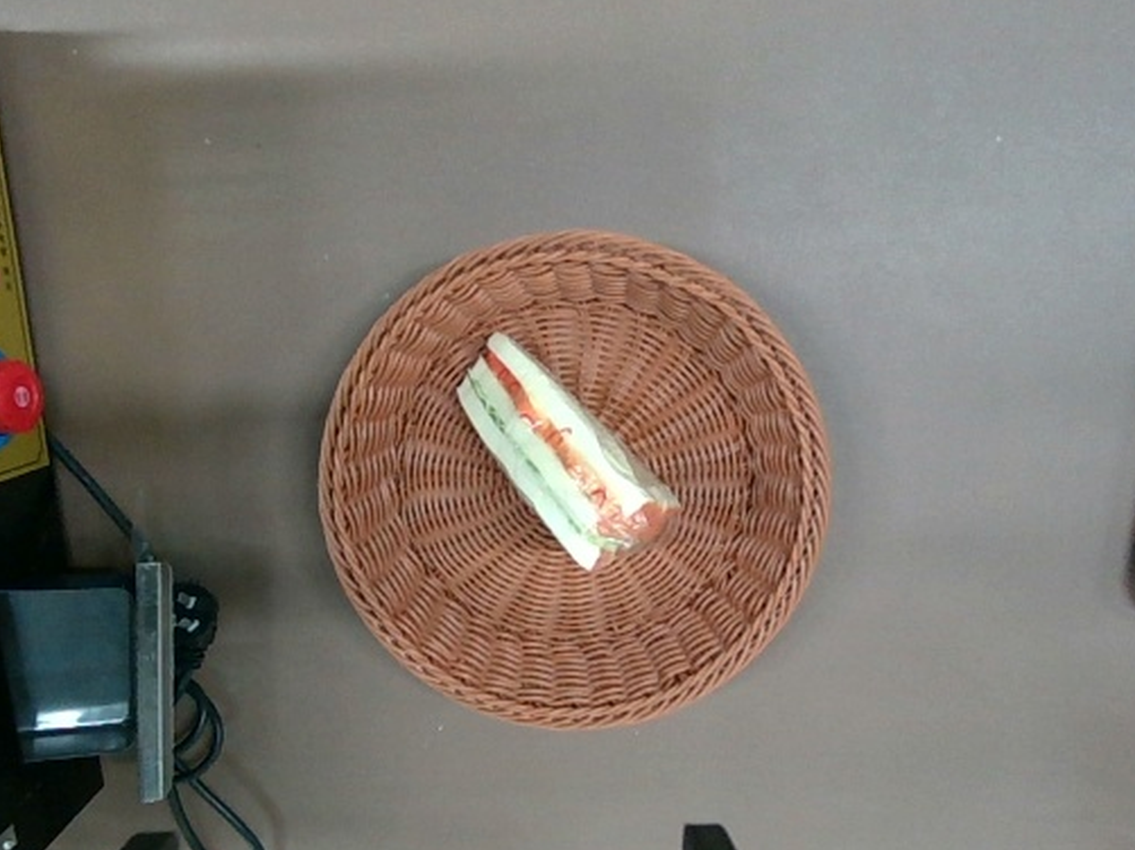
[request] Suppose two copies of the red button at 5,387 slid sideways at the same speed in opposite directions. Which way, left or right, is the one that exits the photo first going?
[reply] left
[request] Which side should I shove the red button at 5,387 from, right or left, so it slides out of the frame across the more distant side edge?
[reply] left
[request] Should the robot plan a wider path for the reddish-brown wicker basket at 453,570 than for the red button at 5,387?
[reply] yes
